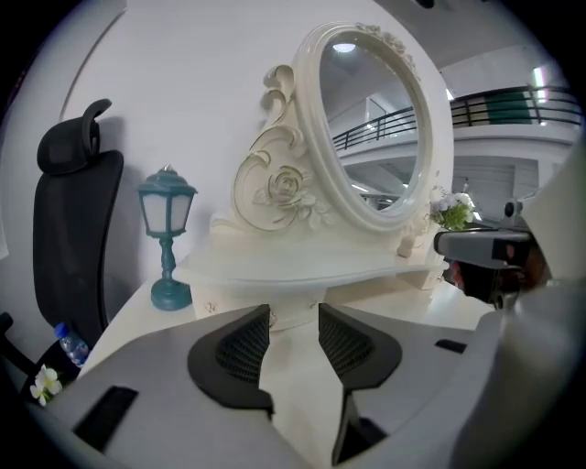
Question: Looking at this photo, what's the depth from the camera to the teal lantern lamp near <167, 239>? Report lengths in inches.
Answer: 5.6

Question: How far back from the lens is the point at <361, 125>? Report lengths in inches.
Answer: 136.6

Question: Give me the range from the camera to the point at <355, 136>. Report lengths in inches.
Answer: 144.0

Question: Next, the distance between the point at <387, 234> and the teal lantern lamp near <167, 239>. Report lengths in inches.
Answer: 18.6

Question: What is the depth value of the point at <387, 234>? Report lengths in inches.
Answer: 13.5

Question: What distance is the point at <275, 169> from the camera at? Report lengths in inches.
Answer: 8.6

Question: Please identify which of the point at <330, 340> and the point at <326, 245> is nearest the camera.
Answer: point at <330, 340>

